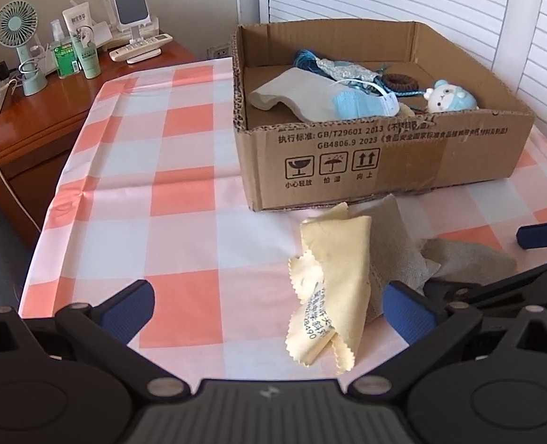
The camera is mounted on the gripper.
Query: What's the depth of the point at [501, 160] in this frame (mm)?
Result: 264 mm
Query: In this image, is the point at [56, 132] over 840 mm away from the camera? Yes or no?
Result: No
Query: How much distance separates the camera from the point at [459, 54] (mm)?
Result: 324 mm
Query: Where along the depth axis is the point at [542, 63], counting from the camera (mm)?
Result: 344 mm
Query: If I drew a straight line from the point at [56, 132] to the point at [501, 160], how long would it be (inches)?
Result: 24.5 in
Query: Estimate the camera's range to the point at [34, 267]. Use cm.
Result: 24.9 cm
